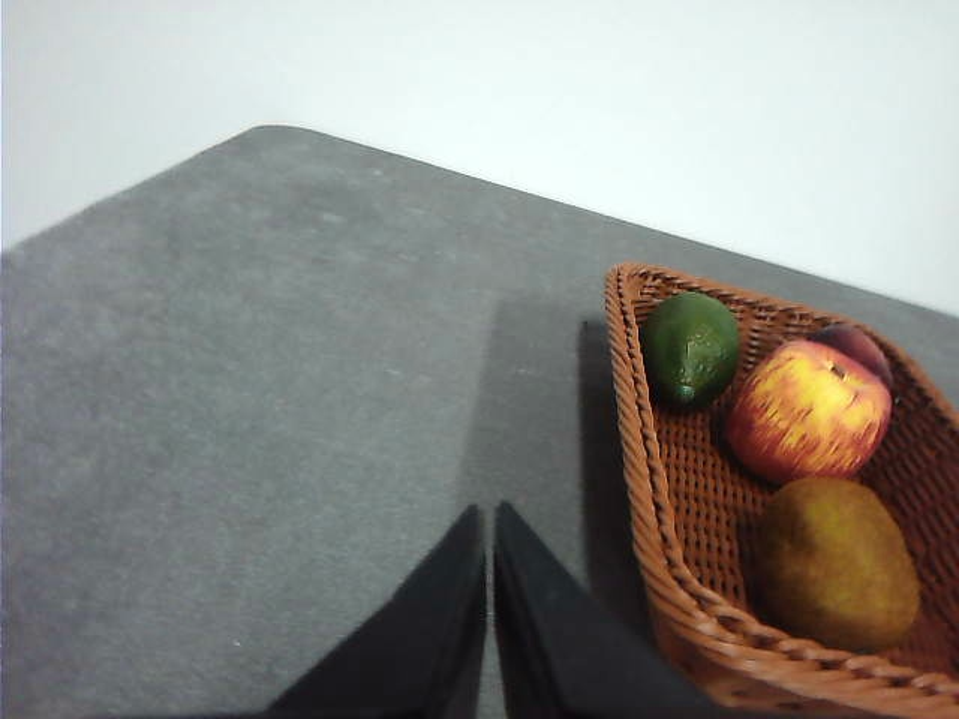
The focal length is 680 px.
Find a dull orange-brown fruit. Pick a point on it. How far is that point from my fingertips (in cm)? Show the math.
Where the fingertips would meet: at (496, 523), depth ≈ 12.3 cm
Dull orange-brown fruit: at (836, 563), depth ≈ 25.3 cm
Forward = object depth - fingertip depth = 25.3 - 12.3 = 13.0 cm
Right of the fingertips ≈ 12.7 cm
Down from the fingertips ≈ 4.6 cm
Total distance = √(forward² + right² + down²) = √(13.0² + 12.7² + 4.6²) = 18.7 cm
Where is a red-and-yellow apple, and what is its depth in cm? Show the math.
Position in the image: (809, 409)
Edges: (769, 479), (844, 355)
Apparent size = √((844 - 769)² + (479 - 355)²) = 145 px
Actual size ≈ 7.4 cm
Distance = focal length × actual size / apparent size = 680 × 7.4 / 145 = 34.7 cm
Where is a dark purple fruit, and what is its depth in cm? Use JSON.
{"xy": [857, 342], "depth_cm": 38.9}
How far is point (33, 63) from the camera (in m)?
0.674
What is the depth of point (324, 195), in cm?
56.7
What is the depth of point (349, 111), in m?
0.681
